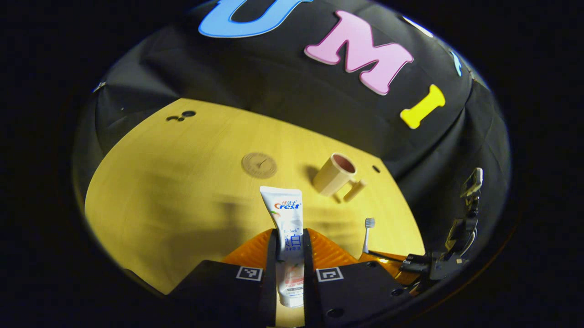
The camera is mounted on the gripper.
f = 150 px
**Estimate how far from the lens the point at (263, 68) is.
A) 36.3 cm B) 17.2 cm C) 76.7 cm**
A

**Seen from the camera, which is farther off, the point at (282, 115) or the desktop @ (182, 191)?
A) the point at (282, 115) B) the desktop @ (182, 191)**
A

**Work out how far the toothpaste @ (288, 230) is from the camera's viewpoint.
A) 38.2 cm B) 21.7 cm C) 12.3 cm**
C

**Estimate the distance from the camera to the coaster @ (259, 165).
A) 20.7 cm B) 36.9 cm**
B

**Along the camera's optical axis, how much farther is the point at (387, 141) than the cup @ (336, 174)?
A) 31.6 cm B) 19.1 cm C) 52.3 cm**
A

